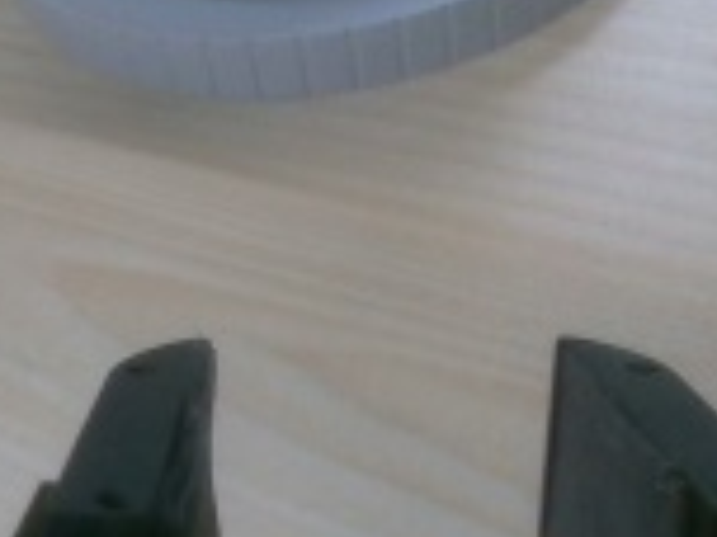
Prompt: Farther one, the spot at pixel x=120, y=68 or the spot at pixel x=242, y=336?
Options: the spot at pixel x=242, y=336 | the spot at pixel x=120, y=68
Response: the spot at pixel x=120, y=68

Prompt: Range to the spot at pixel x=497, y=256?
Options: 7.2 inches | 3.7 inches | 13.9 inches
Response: 7.2 inches

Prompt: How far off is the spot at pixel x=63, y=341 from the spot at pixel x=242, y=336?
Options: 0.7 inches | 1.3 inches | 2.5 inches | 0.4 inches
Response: 1.3 inches

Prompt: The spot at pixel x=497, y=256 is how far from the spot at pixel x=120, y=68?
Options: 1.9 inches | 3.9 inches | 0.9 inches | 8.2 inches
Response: 3.9 inches

